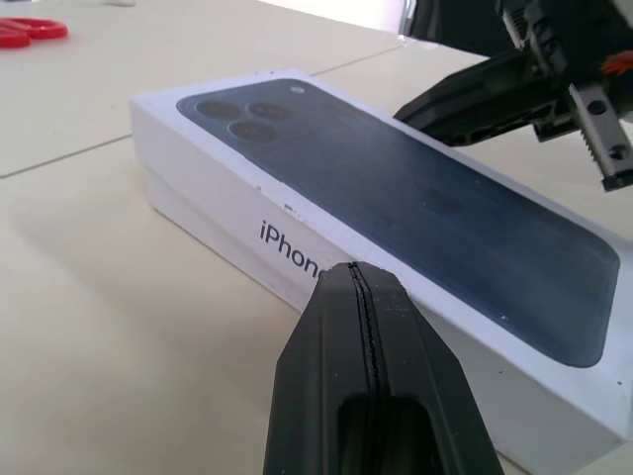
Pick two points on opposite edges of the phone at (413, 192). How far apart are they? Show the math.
Actual span ≈ 15.7 cm
Edges: (249, 85), (607, 319)
Apparent span = √((607 − 249)² + (319 − 85)²) = 428 px
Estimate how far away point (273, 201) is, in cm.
11.1
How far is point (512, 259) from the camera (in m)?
0.117
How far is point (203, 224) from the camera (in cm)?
15.3
